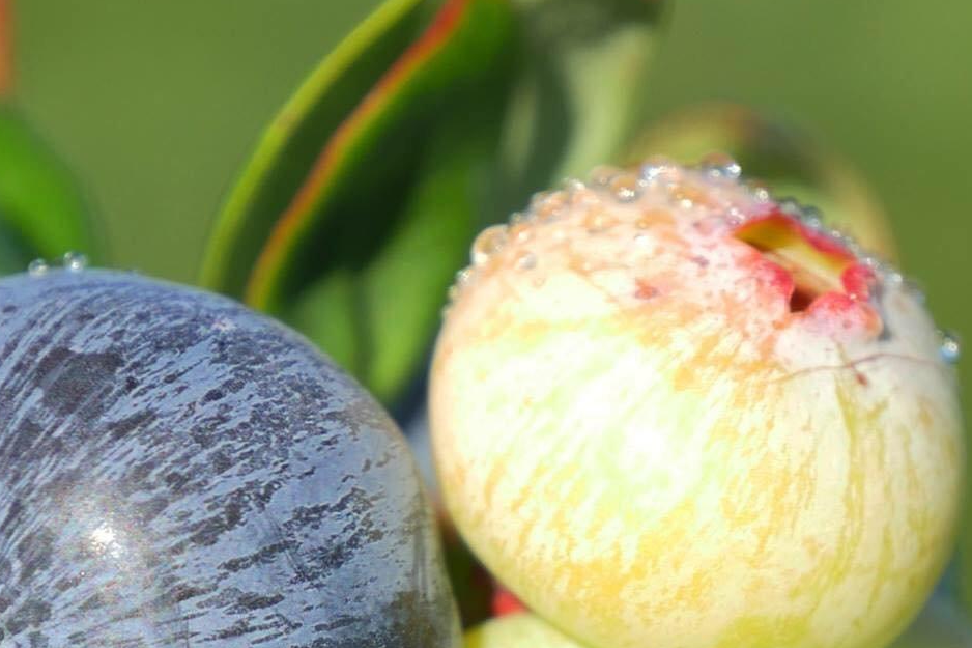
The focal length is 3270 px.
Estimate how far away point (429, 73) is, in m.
0.074
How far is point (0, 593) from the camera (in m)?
0.064
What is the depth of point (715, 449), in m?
0.066
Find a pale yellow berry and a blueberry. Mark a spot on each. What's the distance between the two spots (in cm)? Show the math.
Pale yellow berry: at (697, 429), depth ≈ 6.6 cm
Blueberry: at (94, 628), depth ≈ 6.4 cm
Gap in the image plane ≈ 1.3 cm
Depth gap = 6.6 − 6.4 = 0.2 cm
Distance = √(gap in the image plane² + depth gap²) = √(1.3² + 0.2²) = 1.3 cm
